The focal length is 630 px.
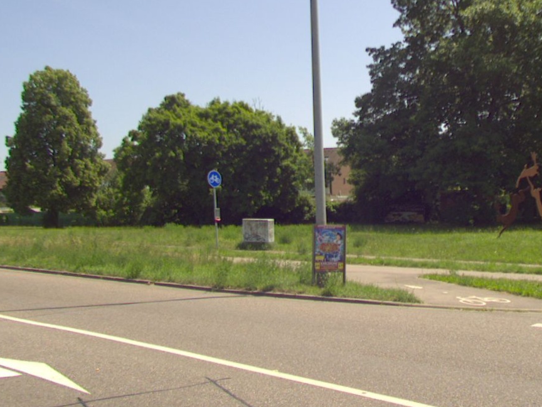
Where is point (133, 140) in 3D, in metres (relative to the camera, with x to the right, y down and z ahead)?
(-11.43, -5.16, 53.86)

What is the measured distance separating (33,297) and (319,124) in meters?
6.31

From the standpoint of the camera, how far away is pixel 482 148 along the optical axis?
117ft

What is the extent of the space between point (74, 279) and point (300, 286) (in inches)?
268

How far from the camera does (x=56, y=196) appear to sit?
58.2 metres

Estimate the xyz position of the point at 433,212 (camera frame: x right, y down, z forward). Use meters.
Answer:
(14.12, 0.77, 52.98)

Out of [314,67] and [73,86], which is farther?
[73,86]

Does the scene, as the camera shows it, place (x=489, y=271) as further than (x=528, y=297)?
Yes

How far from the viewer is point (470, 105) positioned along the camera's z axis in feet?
130

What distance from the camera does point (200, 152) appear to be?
46.6 meters

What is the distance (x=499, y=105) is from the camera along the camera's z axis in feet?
132

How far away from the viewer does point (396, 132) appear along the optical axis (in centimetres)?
4121

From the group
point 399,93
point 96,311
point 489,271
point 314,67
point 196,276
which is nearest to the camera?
point 96,311

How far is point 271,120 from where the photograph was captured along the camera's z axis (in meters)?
50.5

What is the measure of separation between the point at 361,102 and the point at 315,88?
31.9 m

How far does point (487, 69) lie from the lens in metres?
33.5

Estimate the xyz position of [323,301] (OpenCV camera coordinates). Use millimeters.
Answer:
(916, 1631, 10731)

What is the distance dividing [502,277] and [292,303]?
18.4 feet

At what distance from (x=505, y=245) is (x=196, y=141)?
29.3m

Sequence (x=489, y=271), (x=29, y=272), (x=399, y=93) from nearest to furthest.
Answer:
(x=489, y=271) → (x=29, y=272) → (x=399, y=93)

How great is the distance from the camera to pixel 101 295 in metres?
12.4

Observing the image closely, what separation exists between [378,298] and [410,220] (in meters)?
43.4

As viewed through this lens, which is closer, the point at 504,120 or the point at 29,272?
the point at 29,272
